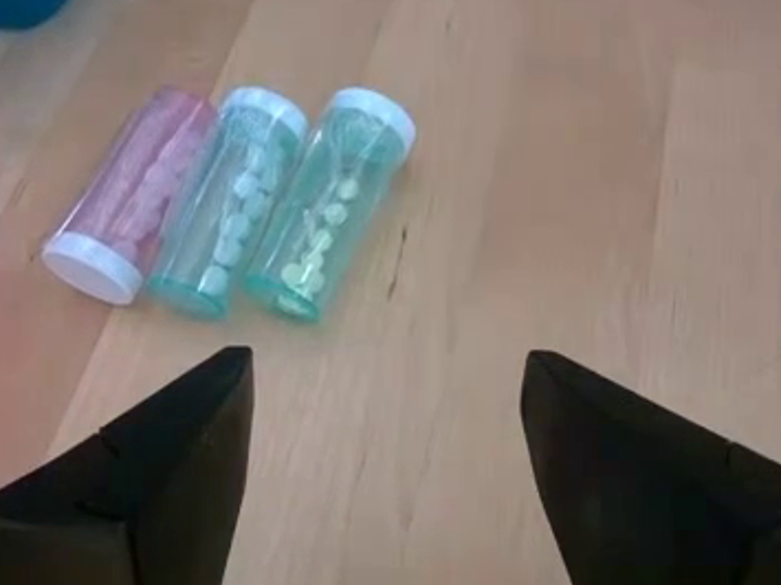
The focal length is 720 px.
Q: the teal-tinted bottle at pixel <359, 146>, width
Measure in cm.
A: 2.4
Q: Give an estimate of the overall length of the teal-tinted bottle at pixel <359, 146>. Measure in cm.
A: 6.6
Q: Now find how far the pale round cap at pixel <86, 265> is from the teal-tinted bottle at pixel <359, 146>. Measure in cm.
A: 8.0
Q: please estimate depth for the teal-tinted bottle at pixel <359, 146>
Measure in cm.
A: 19.8
